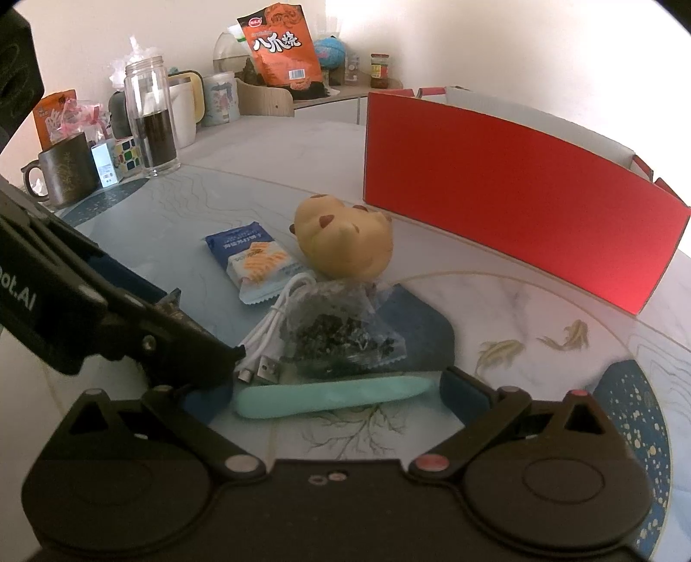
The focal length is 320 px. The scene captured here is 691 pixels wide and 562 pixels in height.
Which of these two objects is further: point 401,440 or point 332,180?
point 332,180

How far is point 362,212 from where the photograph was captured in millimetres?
187

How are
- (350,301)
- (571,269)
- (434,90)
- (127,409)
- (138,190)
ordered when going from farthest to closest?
(138,190) > (434,90) > (571,269) > (350,301) > (127,409)

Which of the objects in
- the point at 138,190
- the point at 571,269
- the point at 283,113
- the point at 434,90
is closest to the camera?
the point at 571,269

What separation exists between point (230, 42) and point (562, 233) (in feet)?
2.904

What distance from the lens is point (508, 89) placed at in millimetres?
789

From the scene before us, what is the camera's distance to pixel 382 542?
3.8 cm

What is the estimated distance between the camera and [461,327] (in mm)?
183

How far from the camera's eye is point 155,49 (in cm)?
41.2

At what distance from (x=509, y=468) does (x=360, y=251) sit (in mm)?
141

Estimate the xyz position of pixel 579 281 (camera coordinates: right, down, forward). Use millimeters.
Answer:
(196, -12, 208)

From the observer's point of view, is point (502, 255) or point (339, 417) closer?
point (339, 417)

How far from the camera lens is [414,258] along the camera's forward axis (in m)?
0.234

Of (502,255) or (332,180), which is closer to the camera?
(502,255)

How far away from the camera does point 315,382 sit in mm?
151

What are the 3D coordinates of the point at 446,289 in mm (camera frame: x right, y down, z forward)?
(72, -5, 208)

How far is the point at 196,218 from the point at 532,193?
29.2 centimetres

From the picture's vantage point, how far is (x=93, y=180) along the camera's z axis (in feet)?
1.196

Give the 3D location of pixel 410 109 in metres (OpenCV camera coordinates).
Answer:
(0.055, -0.143, 0.212)

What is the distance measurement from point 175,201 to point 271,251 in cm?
19.0

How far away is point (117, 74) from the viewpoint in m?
0.405

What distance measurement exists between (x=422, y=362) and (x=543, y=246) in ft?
0.478

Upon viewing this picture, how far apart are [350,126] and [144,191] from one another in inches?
15.21
